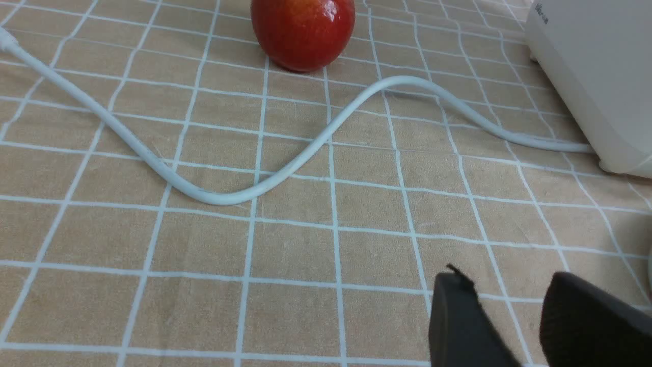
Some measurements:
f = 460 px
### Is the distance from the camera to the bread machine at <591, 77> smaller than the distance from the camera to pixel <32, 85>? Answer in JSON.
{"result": false}

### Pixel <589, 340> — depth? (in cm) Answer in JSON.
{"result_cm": 9.5}

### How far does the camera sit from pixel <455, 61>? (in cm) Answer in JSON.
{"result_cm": 42.5}

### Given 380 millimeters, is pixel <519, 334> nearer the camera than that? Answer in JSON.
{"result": true}

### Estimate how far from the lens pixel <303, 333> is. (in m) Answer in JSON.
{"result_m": 0.213}

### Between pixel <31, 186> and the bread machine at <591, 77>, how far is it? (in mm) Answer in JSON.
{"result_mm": 390}

